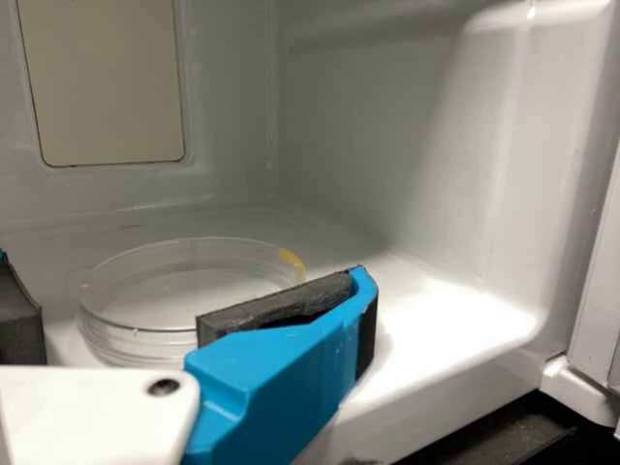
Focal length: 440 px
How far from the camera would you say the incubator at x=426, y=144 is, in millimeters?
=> ~227 millimeters.
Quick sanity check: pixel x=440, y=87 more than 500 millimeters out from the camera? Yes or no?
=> No.
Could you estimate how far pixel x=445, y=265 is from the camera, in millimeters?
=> ~226 millimeters.
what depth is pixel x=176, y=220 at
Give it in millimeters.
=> ~331 millimeters.
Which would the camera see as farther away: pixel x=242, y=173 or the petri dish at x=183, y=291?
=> Pixel x=242, y=173.
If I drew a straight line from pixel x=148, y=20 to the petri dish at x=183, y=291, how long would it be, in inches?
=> ~8.8 inches.
